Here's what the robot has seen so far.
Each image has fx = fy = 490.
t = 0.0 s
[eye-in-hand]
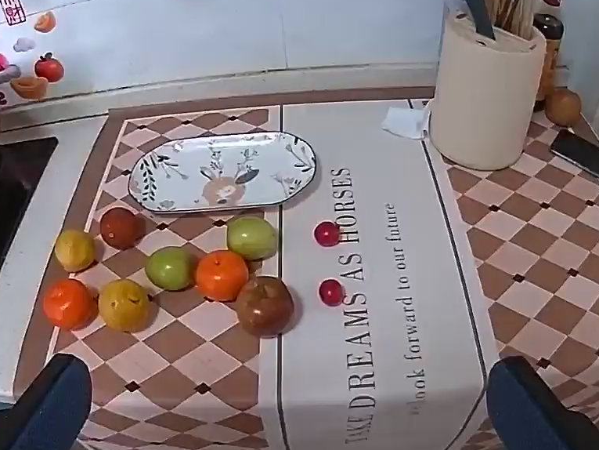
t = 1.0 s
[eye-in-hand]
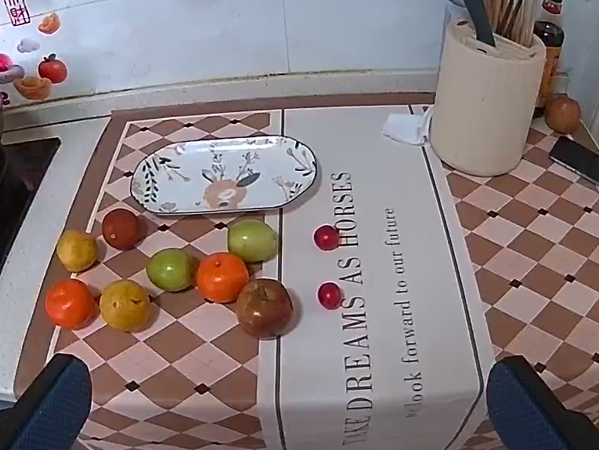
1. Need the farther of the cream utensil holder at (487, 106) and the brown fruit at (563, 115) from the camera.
The brown fruit.
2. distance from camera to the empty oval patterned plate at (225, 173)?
About 28.9 in.
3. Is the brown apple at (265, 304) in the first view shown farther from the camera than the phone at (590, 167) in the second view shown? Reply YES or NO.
NO.
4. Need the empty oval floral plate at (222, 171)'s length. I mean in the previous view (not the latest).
About 11.3 in.
